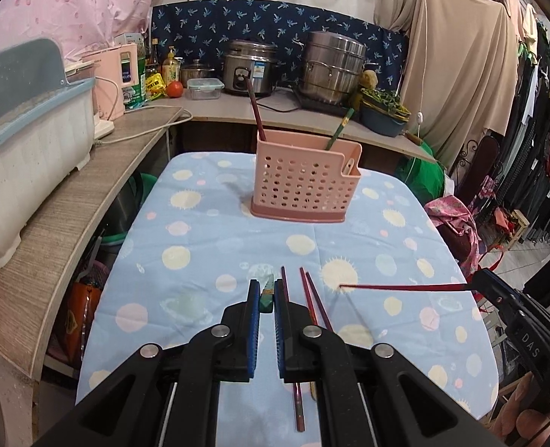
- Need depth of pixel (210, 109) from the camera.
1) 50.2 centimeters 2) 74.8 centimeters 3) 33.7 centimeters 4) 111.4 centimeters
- 2) 74.8 centimeters
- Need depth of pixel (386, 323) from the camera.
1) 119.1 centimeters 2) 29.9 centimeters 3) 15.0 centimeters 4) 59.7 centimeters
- 2) 29.9 centimeters
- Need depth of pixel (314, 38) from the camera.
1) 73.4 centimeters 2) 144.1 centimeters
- 1) 73.4 centimeters
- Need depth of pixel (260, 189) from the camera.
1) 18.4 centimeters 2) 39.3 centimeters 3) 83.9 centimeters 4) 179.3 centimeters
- 2) 39.3 centimeters
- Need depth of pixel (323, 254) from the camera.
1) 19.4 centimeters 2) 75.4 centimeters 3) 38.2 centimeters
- 3) 38.2 centimeters
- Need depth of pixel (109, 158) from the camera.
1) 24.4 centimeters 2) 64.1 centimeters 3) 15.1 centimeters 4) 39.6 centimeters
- 4) 39.6 centimeters
